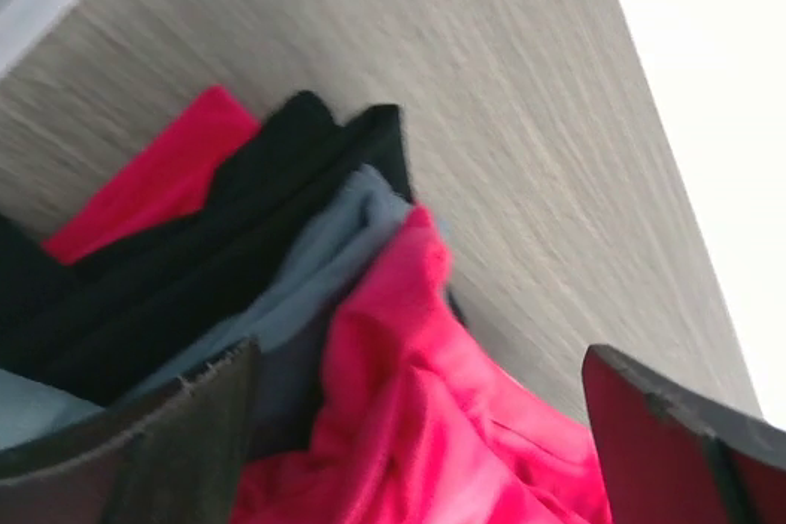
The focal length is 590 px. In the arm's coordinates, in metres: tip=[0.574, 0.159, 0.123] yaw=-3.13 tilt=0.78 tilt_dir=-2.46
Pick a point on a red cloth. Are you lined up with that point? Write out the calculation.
Red cloth: pixel (442, 500)
Spot straight below the gripper: (414, 334)
Error right in the picture: about 0.001 m
Error up in the picture: about -0.050 m
Picture right, in the arm's axes = (cos(yaw), sin(yaw)) = (cos(-3.13), sin(-3.13)) = (-1.000, -0.012)
Picture up, in the arm's axes = (-sin(yaw), cos(yaw)) = (0.012, -1.000)
Move = error right * picture right + error up * picture up = 0.001 * (-1.000, -0.012) + (-0.050) * (0.012, -1.000) = (-0.002, 0.050) m
New position = tip + move = (0.574, 0.159) + (-0.002, 0.050) = (0.572, 0.209) m
Length of the move = sqrt((-0.002)^2 + 0.050^2) = 0.050 m
Lined up (within 0.02 m)? 0.050 >= 0.02, so no
